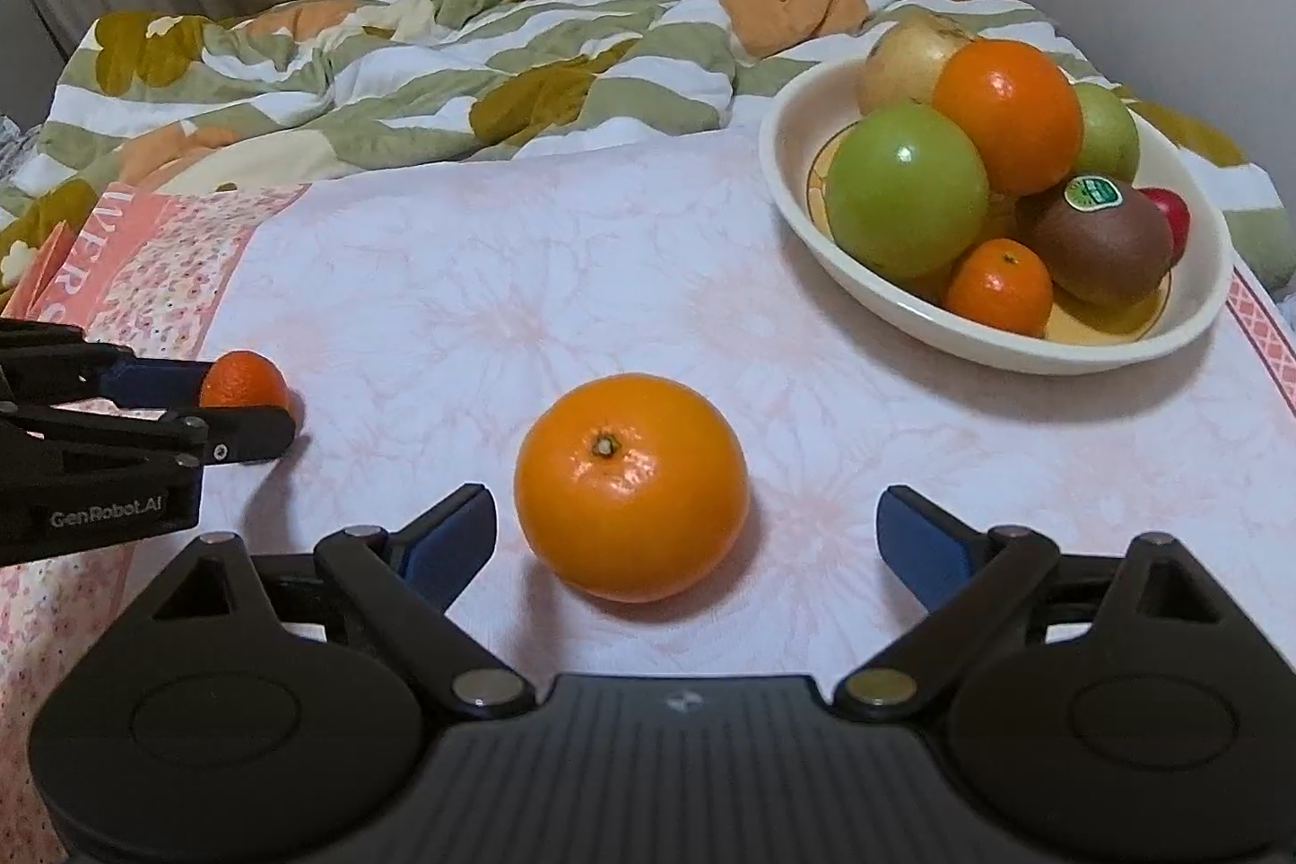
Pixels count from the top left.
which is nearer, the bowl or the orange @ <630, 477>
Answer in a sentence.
Looking at the bowl and the orange @ <630, 477>, the camera sits closer to the orange.
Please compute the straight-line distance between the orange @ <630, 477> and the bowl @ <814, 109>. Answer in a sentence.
From the orange @ <630, 477> to the bowl @ <814, 109> it is 20.0 centimeters.
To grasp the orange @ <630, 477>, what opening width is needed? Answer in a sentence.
To grasp the orange @ <630, 477>, the gripper must open about 5.5 centimeters.
